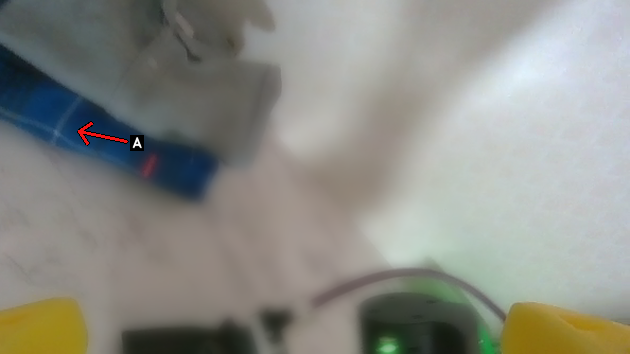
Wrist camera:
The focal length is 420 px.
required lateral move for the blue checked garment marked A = left
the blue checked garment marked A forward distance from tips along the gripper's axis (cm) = 32
